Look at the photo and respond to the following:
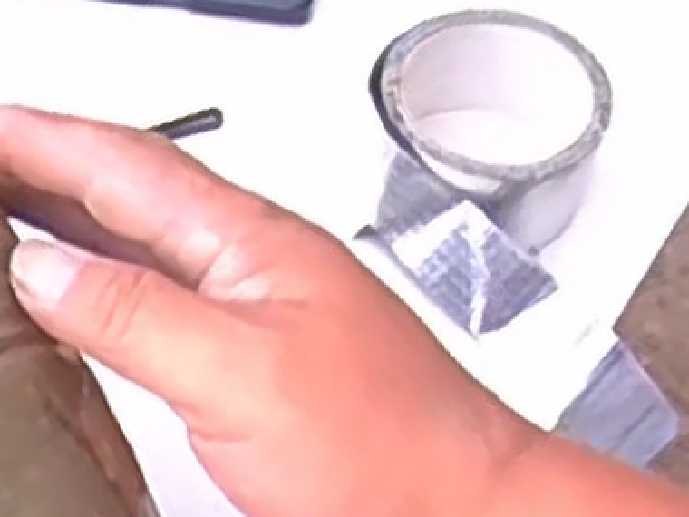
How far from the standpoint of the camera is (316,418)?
298 mm

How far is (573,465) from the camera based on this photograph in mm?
314

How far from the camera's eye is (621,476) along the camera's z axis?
1.043 ft

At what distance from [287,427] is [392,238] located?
287 mm

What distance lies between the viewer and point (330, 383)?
0.299 meters

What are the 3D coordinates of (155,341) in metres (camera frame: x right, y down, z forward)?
(-0.041, 0.018, 0.305)

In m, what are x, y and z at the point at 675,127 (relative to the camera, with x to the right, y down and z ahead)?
(0.144, -0.057, 0.652)

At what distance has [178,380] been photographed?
30.2cm

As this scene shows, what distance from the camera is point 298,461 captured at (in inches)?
11.91

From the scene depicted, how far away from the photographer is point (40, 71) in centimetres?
63.2

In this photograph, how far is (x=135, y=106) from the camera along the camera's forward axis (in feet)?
2.064

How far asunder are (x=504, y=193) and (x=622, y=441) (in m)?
0.106

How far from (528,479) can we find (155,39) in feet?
1.277

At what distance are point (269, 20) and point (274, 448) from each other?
0.391 meters

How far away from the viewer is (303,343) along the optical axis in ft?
0.989

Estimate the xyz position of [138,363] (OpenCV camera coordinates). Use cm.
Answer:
(-4.5, 2.3, 30.7)
